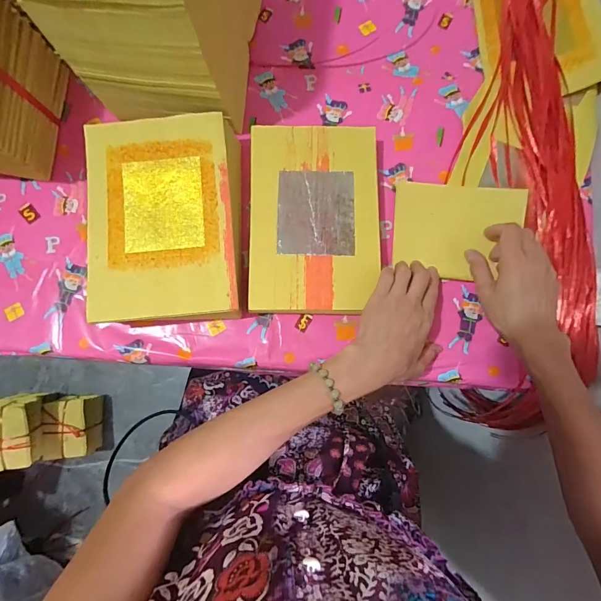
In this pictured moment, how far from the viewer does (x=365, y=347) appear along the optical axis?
352mm

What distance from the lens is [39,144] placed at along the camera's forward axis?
0.426 m

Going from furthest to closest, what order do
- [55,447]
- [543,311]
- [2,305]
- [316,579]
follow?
[55,447] > [2,305] > [543,311] > [316,579]

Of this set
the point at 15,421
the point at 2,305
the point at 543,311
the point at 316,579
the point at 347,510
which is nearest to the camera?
the point at 316,579

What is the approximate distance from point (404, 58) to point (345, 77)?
0.279 ft

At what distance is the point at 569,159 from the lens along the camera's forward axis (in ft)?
1.404

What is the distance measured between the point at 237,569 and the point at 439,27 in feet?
2.168

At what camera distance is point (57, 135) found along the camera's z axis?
17.99 inches

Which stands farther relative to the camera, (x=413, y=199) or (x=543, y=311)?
(x=413, y=199)

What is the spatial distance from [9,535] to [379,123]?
1052 mm

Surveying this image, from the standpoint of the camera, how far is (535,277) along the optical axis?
0.360m

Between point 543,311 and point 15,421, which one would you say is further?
point 15,421

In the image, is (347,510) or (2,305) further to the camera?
(2,305)

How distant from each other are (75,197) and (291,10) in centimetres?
39.1

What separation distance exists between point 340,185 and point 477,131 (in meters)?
0.206

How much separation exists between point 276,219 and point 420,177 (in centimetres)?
20.0

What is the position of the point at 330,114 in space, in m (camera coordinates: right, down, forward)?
(0.040, -0.251, 0.474)

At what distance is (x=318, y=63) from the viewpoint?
48.5 centimetres

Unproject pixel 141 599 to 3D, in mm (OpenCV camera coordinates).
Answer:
(-102, 193, 227)

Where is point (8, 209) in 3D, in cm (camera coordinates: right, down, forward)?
(-37.3, -11.6, 45.0)

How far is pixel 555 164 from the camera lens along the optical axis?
0.429 m

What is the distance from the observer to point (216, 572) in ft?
0.758

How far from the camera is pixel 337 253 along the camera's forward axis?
1.359 ft
